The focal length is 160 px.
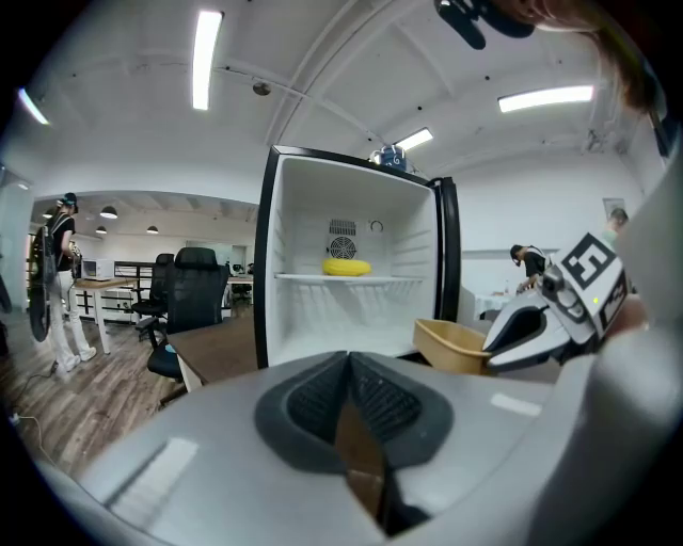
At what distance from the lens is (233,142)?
2128 mm

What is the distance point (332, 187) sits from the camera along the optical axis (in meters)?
0.377

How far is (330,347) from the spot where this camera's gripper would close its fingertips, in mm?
296

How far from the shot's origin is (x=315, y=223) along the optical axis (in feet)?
1.625

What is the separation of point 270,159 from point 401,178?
29.4 centimetres

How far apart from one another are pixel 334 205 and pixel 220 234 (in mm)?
4970

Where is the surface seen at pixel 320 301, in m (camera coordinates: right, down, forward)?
(-0.073, 0.092, 0.503)

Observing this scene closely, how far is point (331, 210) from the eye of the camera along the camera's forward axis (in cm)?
50.3

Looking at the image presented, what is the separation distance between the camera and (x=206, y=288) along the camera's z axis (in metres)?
1.031

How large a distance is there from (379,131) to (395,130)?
290mm

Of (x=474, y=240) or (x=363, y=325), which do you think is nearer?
(x=363, y=325)

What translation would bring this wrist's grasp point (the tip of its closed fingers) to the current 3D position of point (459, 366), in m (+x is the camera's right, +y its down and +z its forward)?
(0.136, 0.064, 0.049)

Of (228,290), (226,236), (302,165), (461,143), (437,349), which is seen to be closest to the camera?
(437,349)

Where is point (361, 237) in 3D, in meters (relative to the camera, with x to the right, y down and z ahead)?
(0.059, -0.120, 0.538)

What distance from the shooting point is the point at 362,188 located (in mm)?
383

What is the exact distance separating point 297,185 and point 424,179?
0.326m

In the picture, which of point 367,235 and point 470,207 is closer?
point 367,235

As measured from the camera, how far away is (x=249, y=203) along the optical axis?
8.244 feet

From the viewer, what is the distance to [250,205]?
8.503 feet

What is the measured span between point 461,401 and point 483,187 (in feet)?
12.798

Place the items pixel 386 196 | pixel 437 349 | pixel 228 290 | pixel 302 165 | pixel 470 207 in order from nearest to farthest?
pixel 437 349
pixel 302 165
pixel 386 196
pixel 470 207
pixel 228 290

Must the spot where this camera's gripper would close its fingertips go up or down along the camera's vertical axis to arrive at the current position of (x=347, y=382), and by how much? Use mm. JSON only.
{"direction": "down", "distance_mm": 24}

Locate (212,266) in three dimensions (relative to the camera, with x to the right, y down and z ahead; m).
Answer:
(-1.043, -0.051, 1.077)

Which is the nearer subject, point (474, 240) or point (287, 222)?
point (287, 222)

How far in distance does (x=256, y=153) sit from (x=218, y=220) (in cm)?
249.5

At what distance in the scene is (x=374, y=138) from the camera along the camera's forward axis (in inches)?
95.41

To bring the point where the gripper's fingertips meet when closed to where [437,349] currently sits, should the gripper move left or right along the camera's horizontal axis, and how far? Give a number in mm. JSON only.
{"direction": "right", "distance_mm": 124}
